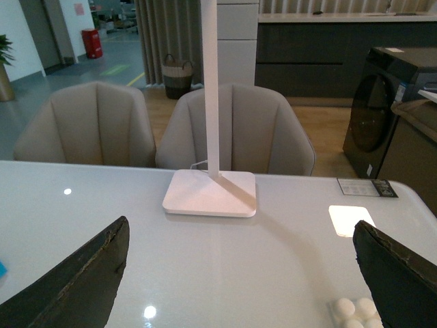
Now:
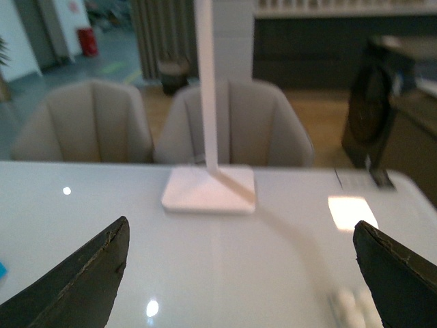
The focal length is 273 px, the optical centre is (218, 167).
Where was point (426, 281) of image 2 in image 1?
on the gripper
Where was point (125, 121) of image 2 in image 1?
[128, 123]
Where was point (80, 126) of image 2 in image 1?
[83, 127]
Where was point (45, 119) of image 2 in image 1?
[48, 119]
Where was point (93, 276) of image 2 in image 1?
on the gripper
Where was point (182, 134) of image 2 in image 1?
[184, 137]
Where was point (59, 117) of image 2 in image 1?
[63, 118]
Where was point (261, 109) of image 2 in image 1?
[263, 114]
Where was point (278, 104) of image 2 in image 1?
[280, 110]
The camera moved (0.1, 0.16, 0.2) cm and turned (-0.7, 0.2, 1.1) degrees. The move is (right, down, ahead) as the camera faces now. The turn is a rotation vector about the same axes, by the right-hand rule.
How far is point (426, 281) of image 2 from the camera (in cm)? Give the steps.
Match in image 1: it moves with the camera, so can't triangulate
Depth ≈ 6.9 cm
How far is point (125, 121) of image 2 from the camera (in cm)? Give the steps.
Match in image 1: (128, 123)
Lens distortion: small
Corrected for the turn = (128, 123) rotated by (0.7, -0.2, -1.1) degrees = (126, 121)
Parallax in x = 126 - 125 = 1 px, too small to triangulate
Depth ≈ 92.0 cm
